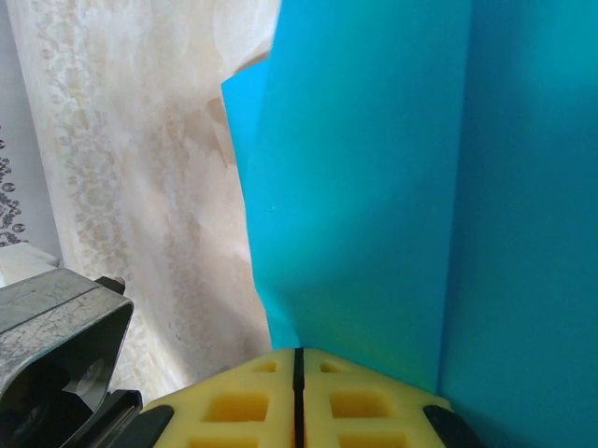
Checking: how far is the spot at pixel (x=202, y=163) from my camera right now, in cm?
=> Estimated at 12.4 cm.
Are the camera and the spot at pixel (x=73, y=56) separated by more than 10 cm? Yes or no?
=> yes
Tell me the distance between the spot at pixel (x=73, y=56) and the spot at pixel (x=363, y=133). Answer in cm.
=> The distance is about 25.1 cm.
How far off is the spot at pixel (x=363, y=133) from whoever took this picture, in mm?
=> About 65 mm.
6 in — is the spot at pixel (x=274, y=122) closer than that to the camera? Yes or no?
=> yes
